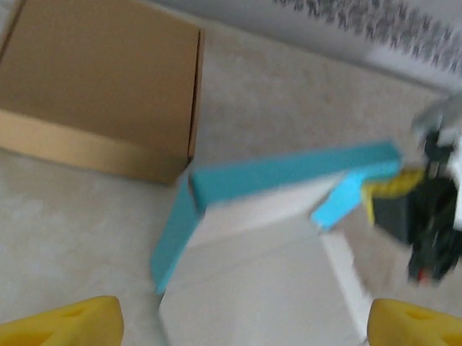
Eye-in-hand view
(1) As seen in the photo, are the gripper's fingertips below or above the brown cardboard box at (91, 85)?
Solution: below
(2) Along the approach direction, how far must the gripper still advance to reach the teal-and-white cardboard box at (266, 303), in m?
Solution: 0.170 m
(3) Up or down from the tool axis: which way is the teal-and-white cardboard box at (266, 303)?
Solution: down
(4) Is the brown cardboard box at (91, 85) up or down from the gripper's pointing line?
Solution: up
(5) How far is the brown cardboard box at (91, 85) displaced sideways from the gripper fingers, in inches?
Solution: left by 4.7 in
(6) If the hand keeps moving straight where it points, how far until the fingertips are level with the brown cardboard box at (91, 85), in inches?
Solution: 7.7 in
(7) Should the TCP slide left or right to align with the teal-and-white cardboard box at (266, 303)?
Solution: right
